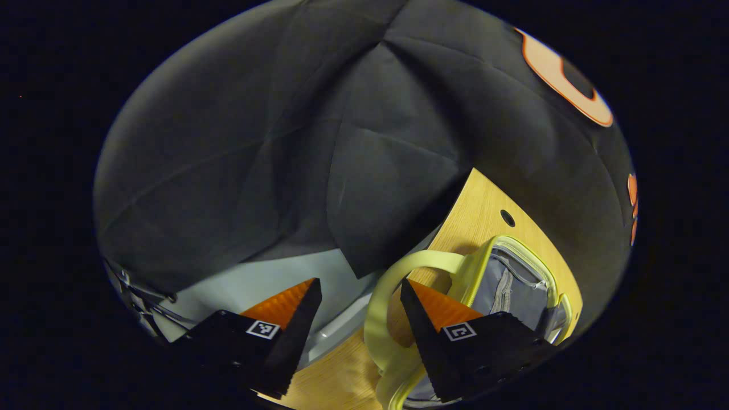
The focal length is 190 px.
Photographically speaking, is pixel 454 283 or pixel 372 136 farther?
pixel 372 136

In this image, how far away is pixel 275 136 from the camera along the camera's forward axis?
349mm

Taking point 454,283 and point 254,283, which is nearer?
point 454,283

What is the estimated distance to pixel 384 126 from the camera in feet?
1.51

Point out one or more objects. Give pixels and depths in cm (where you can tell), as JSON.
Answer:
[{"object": "pale floor", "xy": [250, 279], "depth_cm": 61.4}, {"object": "suitcase", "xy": [515, 279]}]

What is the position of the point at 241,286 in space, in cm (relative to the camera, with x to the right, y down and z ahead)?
(-51.7, 36.9, 57.7)

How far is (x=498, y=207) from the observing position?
1.308 feet

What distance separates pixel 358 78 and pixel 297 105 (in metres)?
0.18

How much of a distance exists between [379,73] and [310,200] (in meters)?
0.49

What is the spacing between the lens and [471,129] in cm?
39.0

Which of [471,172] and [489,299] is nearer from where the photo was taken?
[489,299]

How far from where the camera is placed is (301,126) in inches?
14.89

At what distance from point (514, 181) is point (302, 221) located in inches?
28.58

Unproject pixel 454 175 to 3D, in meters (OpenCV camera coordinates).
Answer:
(0.308, -0.132, 0.557)

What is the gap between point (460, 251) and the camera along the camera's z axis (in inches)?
9.86

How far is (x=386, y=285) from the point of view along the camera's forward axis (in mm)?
143

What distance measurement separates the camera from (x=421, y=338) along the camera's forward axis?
0.245 feet

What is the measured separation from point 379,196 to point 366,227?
16.9 centimetres
